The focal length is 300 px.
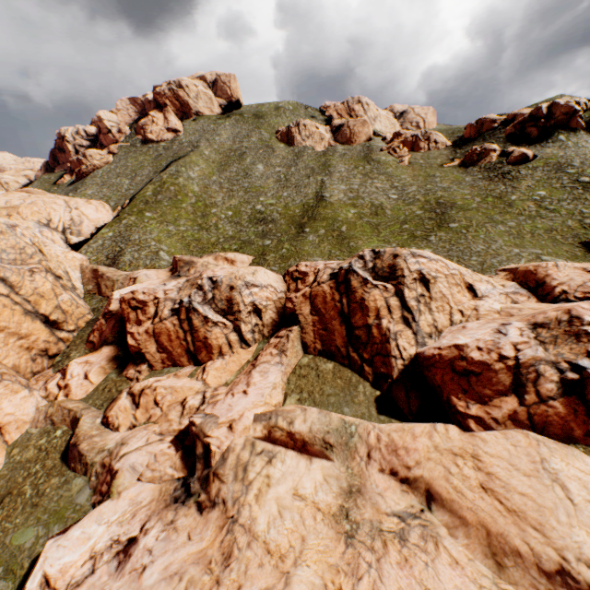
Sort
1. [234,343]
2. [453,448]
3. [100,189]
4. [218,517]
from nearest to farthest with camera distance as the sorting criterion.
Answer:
[218,517]
[453,448]
[234,343]
[100,189]

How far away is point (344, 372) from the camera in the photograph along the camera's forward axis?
24500 millimetres

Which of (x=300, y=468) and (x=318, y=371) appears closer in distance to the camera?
(x=300, y=468)

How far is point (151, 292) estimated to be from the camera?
30.9m

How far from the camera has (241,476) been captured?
55.7 ft

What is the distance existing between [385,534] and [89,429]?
23.2 m

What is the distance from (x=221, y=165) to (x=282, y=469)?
227 ft

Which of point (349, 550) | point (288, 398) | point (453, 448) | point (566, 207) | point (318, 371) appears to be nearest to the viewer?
point (349, 550)

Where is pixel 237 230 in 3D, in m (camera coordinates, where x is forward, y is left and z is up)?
(52.47, 10.25, 11.56)

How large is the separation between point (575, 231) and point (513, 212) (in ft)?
25.0

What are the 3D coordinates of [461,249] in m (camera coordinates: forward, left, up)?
(35.47, -20.01, 5.49)

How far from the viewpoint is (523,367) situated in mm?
17875

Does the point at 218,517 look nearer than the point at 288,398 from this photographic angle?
Yes

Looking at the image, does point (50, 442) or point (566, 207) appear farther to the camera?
point (566, 207)

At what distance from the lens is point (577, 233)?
34.4m

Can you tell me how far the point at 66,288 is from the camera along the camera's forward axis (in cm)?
3688

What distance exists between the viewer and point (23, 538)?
61.1 ft

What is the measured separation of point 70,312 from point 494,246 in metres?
51.0

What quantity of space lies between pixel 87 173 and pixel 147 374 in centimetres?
7568

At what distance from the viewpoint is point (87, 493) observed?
20.2m

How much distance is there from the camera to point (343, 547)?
13.0m

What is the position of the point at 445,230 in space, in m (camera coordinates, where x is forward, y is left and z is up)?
(39.91, -20.39, 8.79)

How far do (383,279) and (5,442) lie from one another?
35.7 m
